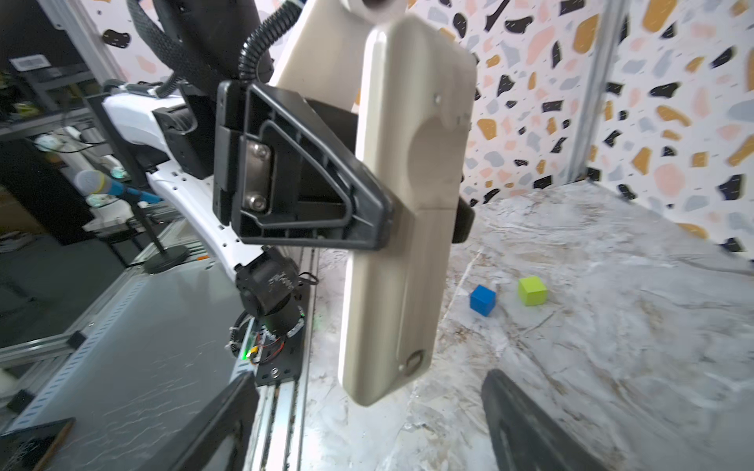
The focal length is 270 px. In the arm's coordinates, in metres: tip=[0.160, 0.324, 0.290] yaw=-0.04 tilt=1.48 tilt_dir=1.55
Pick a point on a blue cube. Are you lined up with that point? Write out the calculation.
Blue cube: pixel (483, 299)
Going straight down, the gripper lands at: (373, 403)
Error right in the picture ≈ 0.144 m
Error up in the picture ≈ 0.250 m
Picture right, in the arm's axes = (cos(yaw), sin(yaw)) = (cos(-0.04), sin(-0.04)) = (0.999, -0.040)
Picture up, in the arm's axes = (-sin(yaw), cos(yaw)) = (0.040, 0.999)
Move = error right × picture right + error up × picture up = 0.144 × (0.999, -0.040) + 0.250 × (0.040, 0.999) = (0.154, 0.244) m
Goal = tip + move = (0.160, 0.324) + (0.154, 0.244) = (0.314, 0.568) m
Length of the move = √(0.154² + 0.244²) = 0.289 m
Lined up (within 0.02 m)? 0.289 ≥ 0.02, so no
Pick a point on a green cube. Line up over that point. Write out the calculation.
Green cube: pixel (532, 291)
Going straight down, the gripper lands at: (373, 403)
Error right in the picture ≈ 0.221 m
Error up in the picture ≈ 0.251 m
Picture right, in the arm's axes = (cos(yaw), sin(yaw)) = (cos(-0.04), sin(-0.04)) = (0.999, -0.040)
Picture up, in the arm's axes = (-sin(yaw), cos(yaw)) = (0.040, 0.999)
Move = error right × picture right + error up × picture up = 0.221 × (0.999, -0.040) + 0.251 × (0.040, 0.999) = (0.231, 0.242) m
Goal = tip + move = (0.160, 0.324) + (0.231, 0.242) = (0.391, 0.566) m
Length of the move = √(0.231² + 0.242²) = 0.335 m
Lined up to begin with (within 0.02 m)? 0.335 ≥ 0.02, so no
